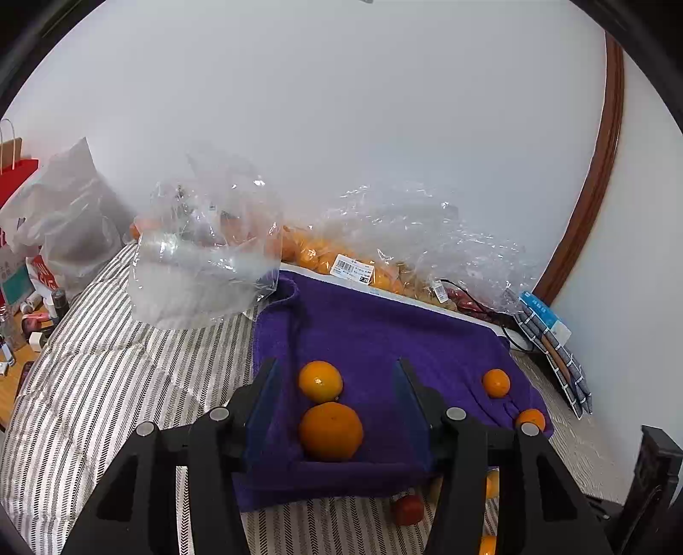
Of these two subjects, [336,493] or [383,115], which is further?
[383,115]

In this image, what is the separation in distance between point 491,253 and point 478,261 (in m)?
0.04

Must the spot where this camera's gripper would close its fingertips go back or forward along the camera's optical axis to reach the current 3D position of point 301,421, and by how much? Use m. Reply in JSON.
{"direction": "forward", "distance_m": 0.027}

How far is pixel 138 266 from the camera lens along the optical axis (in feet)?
0.48

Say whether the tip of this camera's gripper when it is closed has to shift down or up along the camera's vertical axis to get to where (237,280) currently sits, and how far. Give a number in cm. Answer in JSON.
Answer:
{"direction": "up", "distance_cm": 4.7}

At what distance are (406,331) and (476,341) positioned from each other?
12.6 centimetres

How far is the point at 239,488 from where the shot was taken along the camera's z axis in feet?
0.35

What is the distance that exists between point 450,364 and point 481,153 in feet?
1.34

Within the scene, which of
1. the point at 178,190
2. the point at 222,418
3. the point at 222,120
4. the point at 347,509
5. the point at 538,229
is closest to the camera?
the point at 222,418

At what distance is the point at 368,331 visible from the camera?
30.6 centimetres

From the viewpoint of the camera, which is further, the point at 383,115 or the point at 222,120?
the point at 383,115

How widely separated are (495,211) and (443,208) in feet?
0.48

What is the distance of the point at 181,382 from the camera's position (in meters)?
0.17

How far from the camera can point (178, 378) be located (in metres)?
0.17

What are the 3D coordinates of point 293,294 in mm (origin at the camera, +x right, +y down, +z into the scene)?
(-39, -1, 229)

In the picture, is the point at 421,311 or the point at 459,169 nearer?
the point at 421,311

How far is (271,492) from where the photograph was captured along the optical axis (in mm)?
116

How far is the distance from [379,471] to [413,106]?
1.603 ft

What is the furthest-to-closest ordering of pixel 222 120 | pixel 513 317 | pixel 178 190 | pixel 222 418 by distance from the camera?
pixel 513 317 → pixel 222 120 → pixel 178 190 → pixel 222 418

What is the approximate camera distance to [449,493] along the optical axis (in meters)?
0.05

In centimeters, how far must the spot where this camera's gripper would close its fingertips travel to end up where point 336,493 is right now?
9.5

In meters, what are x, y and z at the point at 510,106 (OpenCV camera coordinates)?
(0.361, -0.396, 0.346)

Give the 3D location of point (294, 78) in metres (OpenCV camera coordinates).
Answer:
(-0.066, -0.332, 0.295)

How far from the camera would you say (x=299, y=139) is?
1.160 feet

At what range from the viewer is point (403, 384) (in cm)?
10.1

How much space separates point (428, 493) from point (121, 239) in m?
0.59

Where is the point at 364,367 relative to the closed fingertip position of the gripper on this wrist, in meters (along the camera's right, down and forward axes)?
(0.027, 0.036, 0.124)
